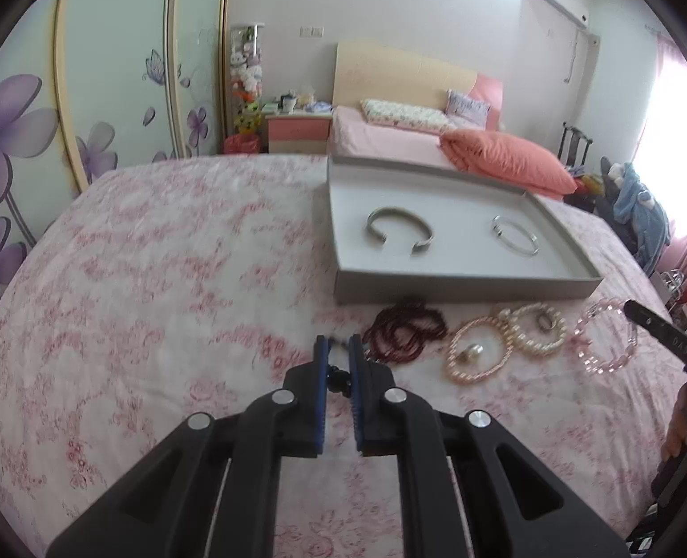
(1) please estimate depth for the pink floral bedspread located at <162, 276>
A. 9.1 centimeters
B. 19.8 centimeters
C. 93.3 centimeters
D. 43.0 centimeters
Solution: B.
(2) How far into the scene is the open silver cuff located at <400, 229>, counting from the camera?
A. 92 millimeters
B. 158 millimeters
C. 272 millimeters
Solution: C.
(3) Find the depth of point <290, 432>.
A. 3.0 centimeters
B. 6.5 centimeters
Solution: B.
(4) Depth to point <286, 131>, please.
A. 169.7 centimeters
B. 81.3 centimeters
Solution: A.
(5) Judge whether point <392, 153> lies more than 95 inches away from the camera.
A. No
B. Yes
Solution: A.
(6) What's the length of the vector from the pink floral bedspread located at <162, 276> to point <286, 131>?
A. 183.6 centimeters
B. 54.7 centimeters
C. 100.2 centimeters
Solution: A.
